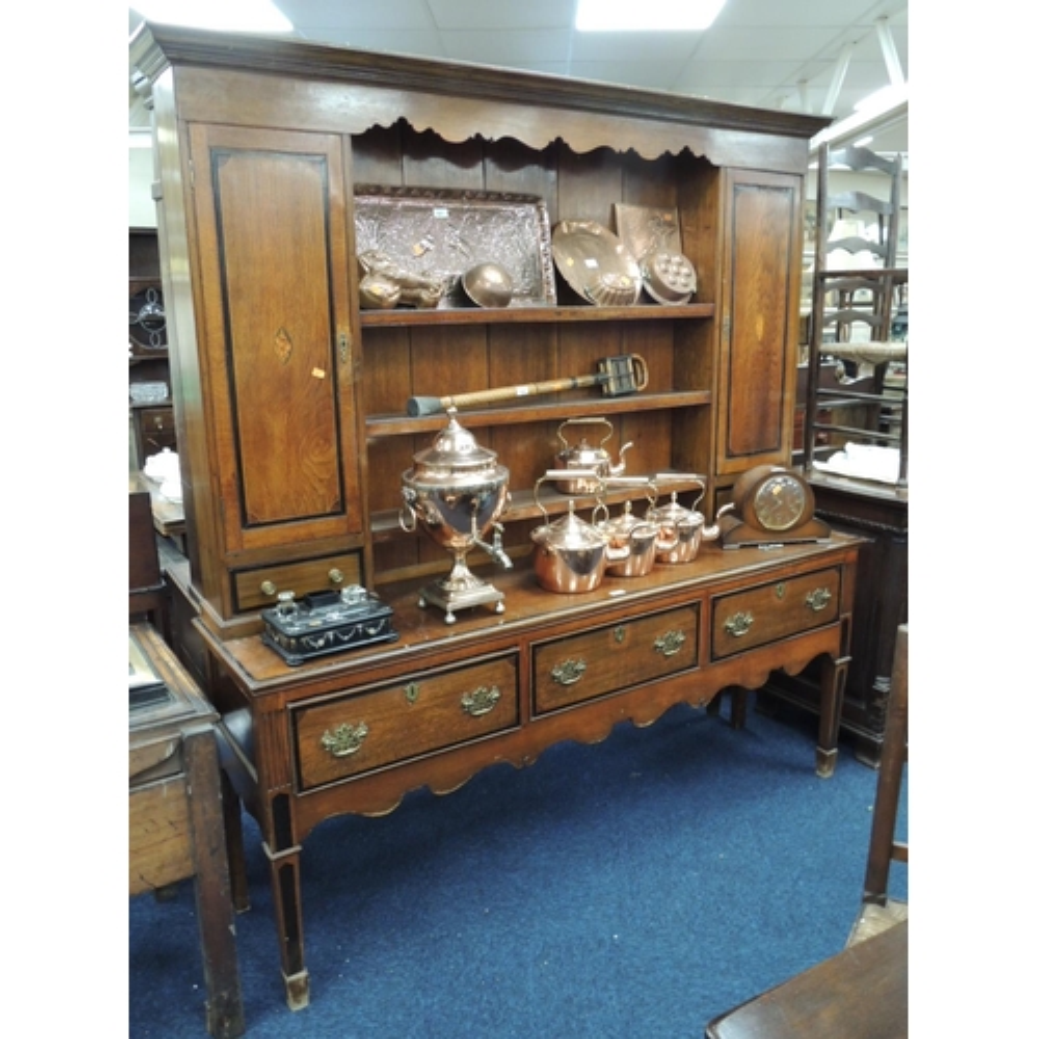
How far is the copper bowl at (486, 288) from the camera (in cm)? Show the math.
Opposite edges: (460, 285), (513, 285)
True size ~ 13.3 cm
Apparent size = 513 - 460 = 53 px
Focal length ~ 850 px
Distance = focal length * true size / apparent size = 850 * 13.3 / 53 = 213.3 cm
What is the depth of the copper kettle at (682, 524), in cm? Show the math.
Opposite edges: (672, 491), (692, 561)
True size ~ 20.2 cm
Apparent size = sqrt((692 - 672)**2 + (561 - 491)**2) = 73 px
Distance = focal length * true size / apparent size = 850 * 20.2 / 73 = 235.2 cm
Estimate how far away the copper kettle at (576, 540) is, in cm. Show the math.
Opposite edges: (584, 471), (584, 593)
True size ~ 30.5 cm
Apparent size = 593 - 471 = 122 px
Distance = focal length * true size / apparent size = 850 * 30.5 / 122 = 212.5 cm
